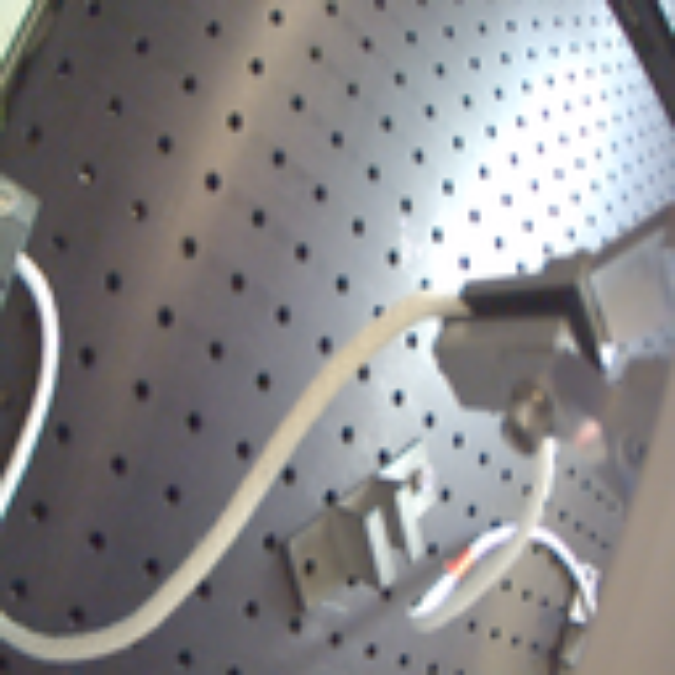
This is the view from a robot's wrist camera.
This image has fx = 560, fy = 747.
Q1. What's the distance from my viewpoint to pixel (50,551)? Measure in centimetres. Just the number.
A1. 18.9

Q2. Depth of pixel (234,419) from the viewer? Measure in centimetres. Just the number.
A2. 23.6

Q3. Find the depth of pixel (382,598). Measure in centimetres. Just the number.
A3. 27.9

Q4. How far is pixel (392,471) from me, looking through this camera? Measure in centimetres. Just the number.
A4. 28.1

Q5. Okay, pixel (440,493) versus pixel (102,50): which one's closer to the camera?
A5. pixel (102,50)

Q6. Let me know the depth of pixel (609,150). Measure in centimetres. Just the number.
A6. 43.5

Q7. From pixel (392,471), how far is pixel (382,598)? Measure in centimetres. Just the number.
A7. 5.1

Q8. Distance of pixel (440,493) relative to pixel (609,150)? Measure in centimetres. Just the number.
A8. 29.0

